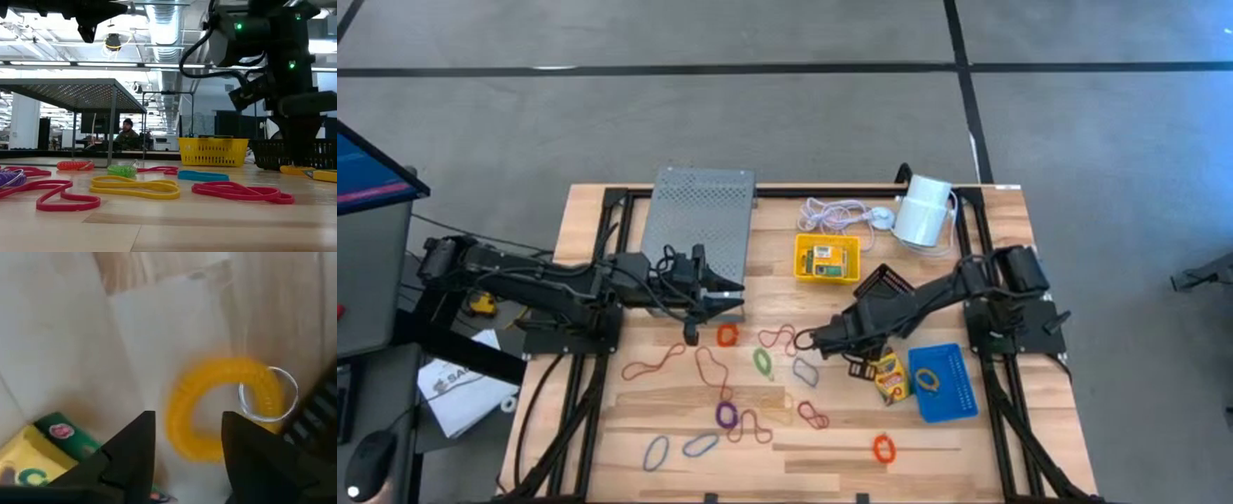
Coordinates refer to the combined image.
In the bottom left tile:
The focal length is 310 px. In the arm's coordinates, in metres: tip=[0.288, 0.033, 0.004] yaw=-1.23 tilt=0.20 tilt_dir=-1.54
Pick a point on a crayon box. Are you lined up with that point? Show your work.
Crayon box: at (36, 464)
Spot straight below the gripper: (179, 401)
Offset right in the image: about -0.055 m
Offset up in the image: about -0.015 m
Image right, in the arm's axes = (cos(yaw), sin(yaw)) = (cos(-1.23), sin(-1.23)) = (0.334, -0.942)
Image up, in the arm's axes = (-sin(yaw), cos(yaw)) = (0.942, 0.334)
Move = offset right * image right + offset up * image up = -0.055 * (0.334, -0.942) + (-0.015) * (0.942, 0.334) = (-0.033, 0.047) m
Target = tip + move = (0.288, 0.033) + (-0.033, 0.047) = (0.255, 0.080) m
Length of the move = sqrt((-0.033)^2 + 0.047^2) = 0.057 m
Lined up (within 0.02 m)? 0.057 >= 0.02, so no
